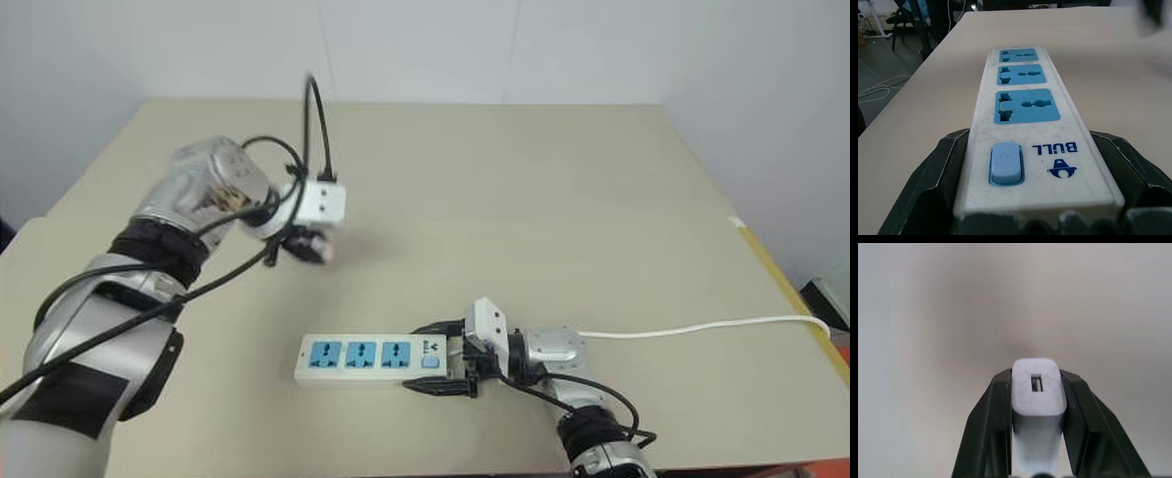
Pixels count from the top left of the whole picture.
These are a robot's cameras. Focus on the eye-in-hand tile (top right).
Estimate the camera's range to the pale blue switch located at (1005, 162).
6.7 cm
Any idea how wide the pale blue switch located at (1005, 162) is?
1.1 cm
